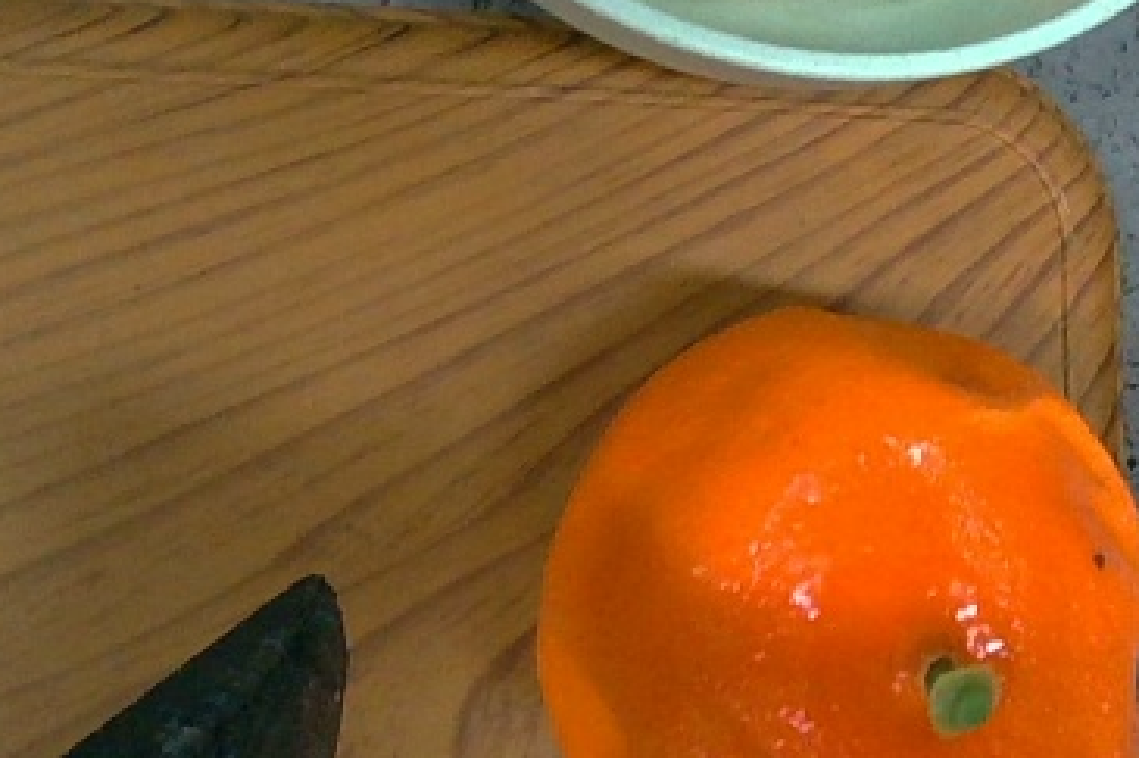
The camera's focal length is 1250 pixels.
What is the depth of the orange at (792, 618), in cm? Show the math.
Actual size ≈ 6.4 cm
Opposite edges: (548, 569), (1136, 687)
Size in the image = √((1136 − 548)² + (687 − 569)²) = 600 px
Distance from the camera = focal length × actual size / size in the image = 1250 × 6.4 / 600 = 13.3 cm
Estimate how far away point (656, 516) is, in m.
0.13
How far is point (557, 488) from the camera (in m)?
0.17
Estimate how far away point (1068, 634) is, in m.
0.13
